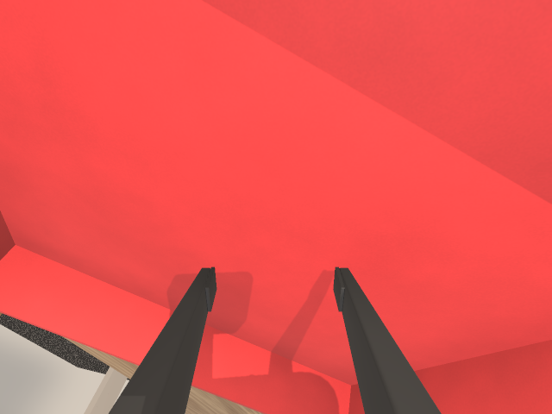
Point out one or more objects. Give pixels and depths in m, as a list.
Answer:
- tray (286, 187): 0.119 m

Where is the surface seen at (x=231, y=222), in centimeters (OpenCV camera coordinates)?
(-1.9, 0.7, 14.4)

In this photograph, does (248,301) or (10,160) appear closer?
(10,160)

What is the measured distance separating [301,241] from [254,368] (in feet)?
0.491

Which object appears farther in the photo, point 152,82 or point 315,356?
point 315,356

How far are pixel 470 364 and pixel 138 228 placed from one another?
191mm

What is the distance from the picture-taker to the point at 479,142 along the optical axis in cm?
8.8

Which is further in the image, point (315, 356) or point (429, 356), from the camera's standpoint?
point (315, 356)

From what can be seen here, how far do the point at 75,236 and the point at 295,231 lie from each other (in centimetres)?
13.8

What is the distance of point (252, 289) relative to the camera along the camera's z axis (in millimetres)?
185

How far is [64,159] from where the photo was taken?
0.460ft

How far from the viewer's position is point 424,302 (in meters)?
0.151

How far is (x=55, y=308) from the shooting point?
0.215 meters

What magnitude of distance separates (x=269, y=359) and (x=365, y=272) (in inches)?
5.69

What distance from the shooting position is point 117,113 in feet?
0.371

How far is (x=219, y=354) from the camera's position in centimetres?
24.0

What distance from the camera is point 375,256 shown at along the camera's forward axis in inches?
5.34

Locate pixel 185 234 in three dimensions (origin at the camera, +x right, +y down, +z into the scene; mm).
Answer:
(-44, 13, 160)
